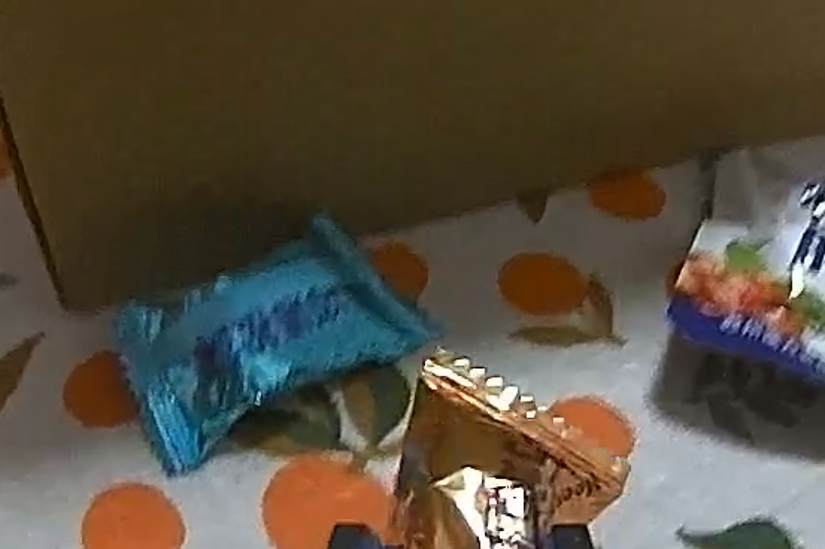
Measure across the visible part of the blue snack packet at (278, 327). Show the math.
Real span ≈ 5.9 cm
Edge pixels: (134, 400), (381, 276)
Span in the image = sqrt((381 - 134)^2 + (400 - 276)^2) = 276 px
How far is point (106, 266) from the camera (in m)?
0.191
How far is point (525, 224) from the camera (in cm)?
22.6
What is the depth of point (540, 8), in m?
0.188
